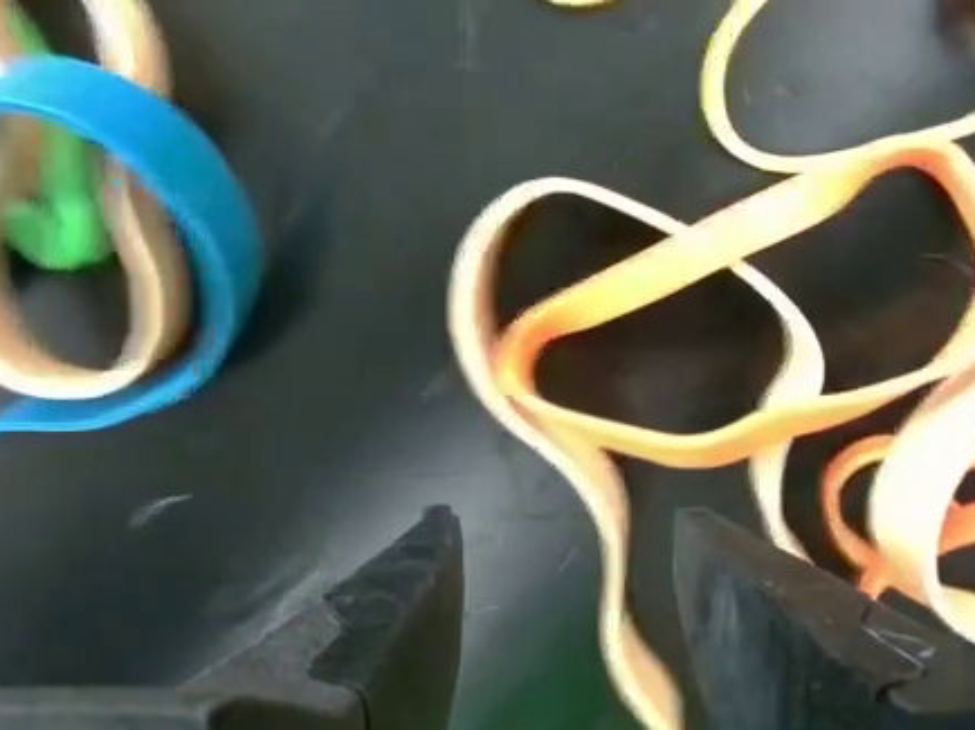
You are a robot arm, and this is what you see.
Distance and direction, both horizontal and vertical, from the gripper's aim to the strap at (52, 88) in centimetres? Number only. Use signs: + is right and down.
-7.1, -6.3
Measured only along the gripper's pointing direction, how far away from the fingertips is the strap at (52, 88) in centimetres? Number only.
0.9
